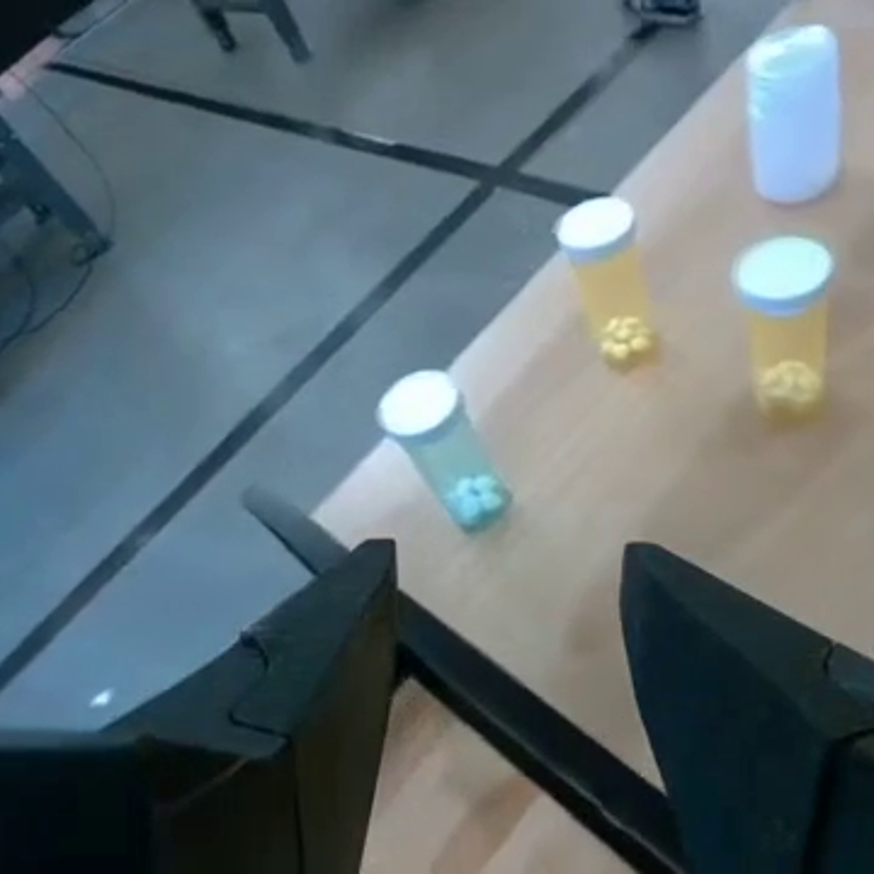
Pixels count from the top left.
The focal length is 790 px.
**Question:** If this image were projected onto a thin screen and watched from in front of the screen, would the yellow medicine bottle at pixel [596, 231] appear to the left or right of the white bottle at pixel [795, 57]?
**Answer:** left

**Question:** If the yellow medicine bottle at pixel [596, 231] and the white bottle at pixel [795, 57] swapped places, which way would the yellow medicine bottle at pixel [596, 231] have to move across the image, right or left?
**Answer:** right

